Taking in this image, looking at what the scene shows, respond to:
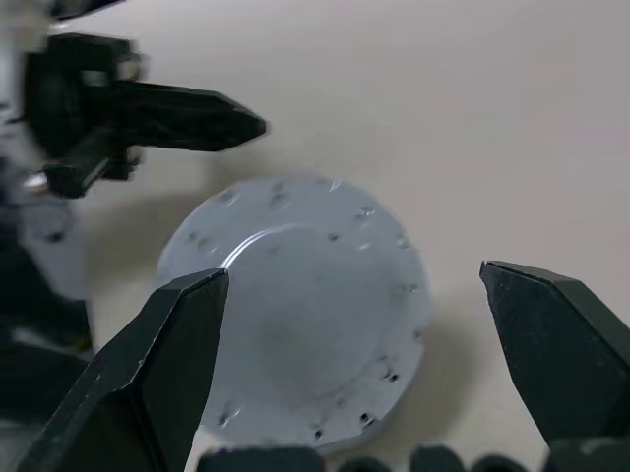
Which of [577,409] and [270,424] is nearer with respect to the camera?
[577,409]

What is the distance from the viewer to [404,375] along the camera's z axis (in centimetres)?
12.2

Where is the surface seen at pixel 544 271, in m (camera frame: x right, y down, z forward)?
(0.052, 0.008, 0.087)

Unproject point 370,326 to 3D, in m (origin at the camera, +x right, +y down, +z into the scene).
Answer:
(0.019, 0.029, 0.124)

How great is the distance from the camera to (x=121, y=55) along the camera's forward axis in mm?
182

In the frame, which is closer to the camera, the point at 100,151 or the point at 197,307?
the point at 197,307

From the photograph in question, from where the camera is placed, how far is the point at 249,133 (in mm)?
205

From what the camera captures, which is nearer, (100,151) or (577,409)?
(577,409)

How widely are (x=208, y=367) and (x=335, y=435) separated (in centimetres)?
5.3

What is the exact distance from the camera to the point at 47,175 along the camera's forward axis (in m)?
0.16

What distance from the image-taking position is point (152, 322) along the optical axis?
0.224 feet

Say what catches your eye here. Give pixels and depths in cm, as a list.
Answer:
- pale grey lid (296, 311): 12.0 cm

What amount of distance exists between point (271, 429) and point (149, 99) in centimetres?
15.8

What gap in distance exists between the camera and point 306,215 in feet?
0.42

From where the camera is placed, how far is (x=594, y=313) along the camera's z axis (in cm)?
6.8

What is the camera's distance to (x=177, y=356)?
0.222ft

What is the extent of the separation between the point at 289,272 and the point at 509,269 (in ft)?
0.20

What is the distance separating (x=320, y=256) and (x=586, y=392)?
7.7 centimetres
